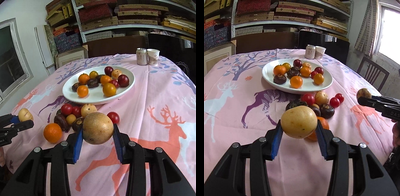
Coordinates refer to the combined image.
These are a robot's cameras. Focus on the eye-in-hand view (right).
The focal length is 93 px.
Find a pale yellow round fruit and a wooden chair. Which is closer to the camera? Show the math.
Pale yellow round fruit: at (297, 119), depth ≈ 9.3 cm
Wooden chair: at (372, 73), depth ≈ 73.5 cm
Depths: 9.3 < 73.5
Answer: pale yellow round fruit
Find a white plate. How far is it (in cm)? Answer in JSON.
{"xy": [270, 66], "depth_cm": 34.3}
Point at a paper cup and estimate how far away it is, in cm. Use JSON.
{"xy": [320, 52], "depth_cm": 54.4}
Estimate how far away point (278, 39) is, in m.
1.062
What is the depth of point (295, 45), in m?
1.182
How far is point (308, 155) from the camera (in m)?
0.145
